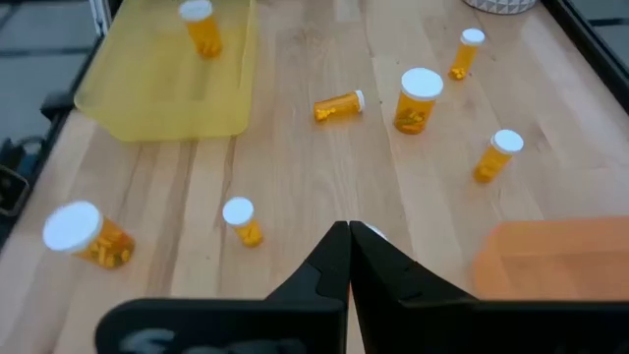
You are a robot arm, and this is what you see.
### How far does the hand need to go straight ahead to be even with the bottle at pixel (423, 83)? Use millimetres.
258 millimeters.

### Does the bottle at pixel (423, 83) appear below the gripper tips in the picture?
No.

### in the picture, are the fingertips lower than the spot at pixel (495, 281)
No.

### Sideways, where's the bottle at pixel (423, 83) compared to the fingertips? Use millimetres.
Right: 103 millimeters.

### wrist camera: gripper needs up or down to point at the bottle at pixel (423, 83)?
Up.

